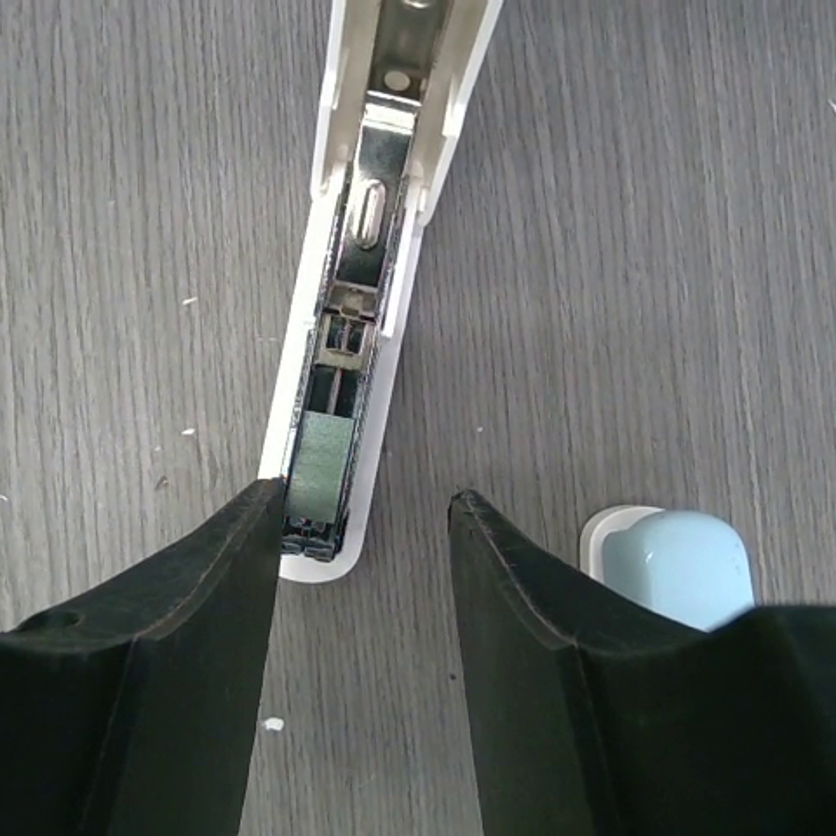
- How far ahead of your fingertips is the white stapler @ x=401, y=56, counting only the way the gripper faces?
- Estimated 5.1 centimeters.
